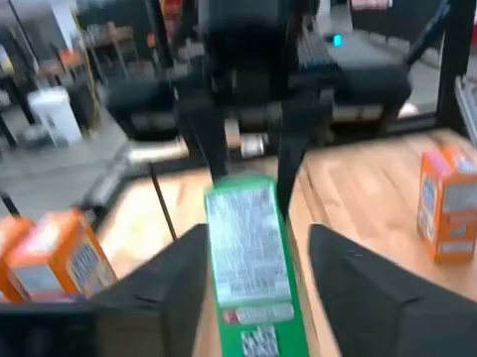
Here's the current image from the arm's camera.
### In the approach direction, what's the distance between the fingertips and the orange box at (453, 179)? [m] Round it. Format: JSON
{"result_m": 0.22}

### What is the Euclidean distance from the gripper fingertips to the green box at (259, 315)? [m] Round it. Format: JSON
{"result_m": 0.06}

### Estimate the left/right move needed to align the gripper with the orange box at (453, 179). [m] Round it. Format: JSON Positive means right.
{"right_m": 0.23}

